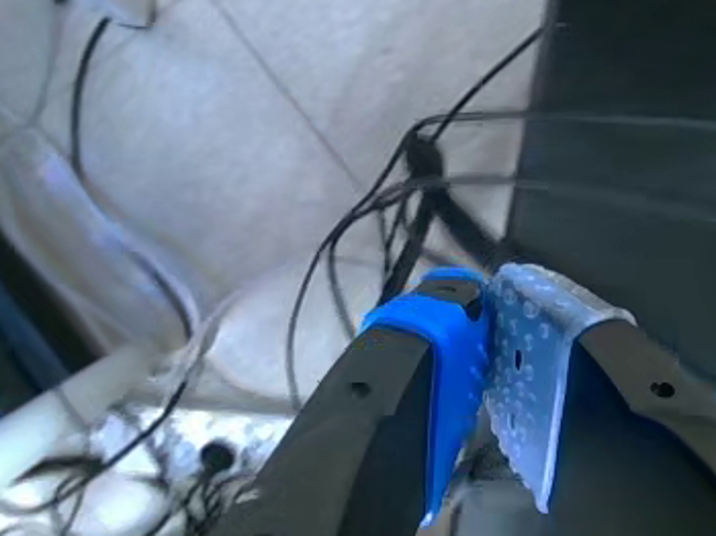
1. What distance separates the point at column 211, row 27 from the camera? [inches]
33.5 in
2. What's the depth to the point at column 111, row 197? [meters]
0.881 m
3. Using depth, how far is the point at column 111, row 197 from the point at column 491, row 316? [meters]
0.814 m
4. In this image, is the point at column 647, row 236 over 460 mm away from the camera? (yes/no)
No
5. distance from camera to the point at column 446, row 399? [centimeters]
10.7 cm
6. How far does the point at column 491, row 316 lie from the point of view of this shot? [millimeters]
122 mm
